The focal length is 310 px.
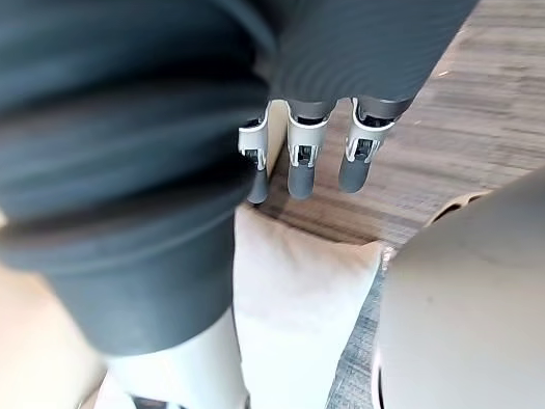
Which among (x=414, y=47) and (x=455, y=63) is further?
(x=455, y=63)

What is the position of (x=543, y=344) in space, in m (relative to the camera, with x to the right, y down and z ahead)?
(0.072, 0.037, 0.079)

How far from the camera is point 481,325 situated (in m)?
0.09

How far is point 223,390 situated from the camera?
7.3cm

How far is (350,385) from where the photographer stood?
0.52 m

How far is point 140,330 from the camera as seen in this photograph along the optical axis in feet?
0.20

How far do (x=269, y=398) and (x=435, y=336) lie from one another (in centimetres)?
43.6

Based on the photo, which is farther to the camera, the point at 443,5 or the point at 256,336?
the point at 256,336

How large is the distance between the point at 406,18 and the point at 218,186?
0.06 metres

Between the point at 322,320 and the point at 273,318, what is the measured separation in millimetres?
91

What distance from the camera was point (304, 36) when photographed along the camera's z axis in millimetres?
70

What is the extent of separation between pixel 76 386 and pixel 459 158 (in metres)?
0.70

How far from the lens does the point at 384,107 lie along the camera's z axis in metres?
0.12

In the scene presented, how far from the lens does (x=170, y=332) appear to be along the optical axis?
0.205 feet

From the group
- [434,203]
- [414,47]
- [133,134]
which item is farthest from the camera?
[434,203]

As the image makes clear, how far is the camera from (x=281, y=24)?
0.06 meters

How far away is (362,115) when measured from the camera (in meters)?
0.14

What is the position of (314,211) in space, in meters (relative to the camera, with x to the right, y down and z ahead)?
(0.086, 0.015, 0.636)

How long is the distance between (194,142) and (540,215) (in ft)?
0.33

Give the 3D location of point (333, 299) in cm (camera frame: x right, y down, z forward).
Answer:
(9.9, 15.3, 48.9)

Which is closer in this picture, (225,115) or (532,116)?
(225,115)

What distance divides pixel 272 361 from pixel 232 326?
0.41 meters

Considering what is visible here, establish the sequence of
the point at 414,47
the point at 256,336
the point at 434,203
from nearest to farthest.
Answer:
the point at 414,47
the point at 256,336
the point at 434,203
